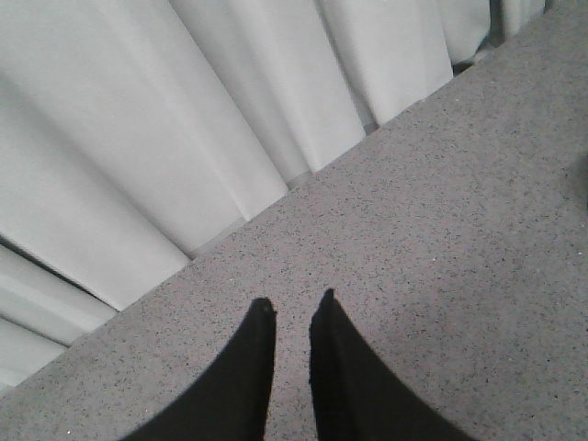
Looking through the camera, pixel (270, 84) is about 19 in away.
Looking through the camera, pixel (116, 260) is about 20 in away.
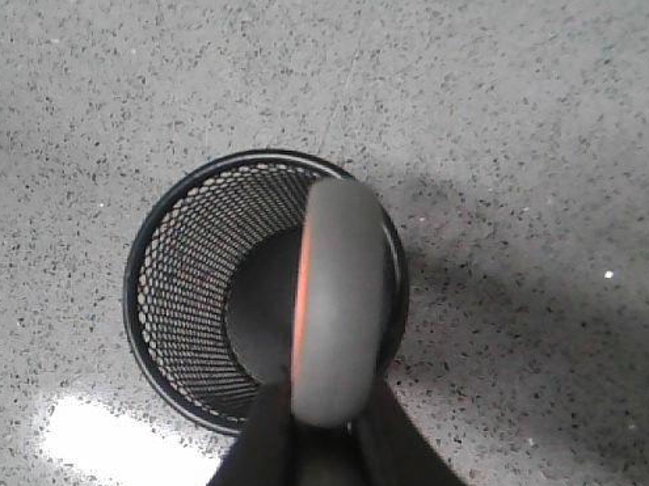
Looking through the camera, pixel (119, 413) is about 11 in away.
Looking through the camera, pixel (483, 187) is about 11 in away.
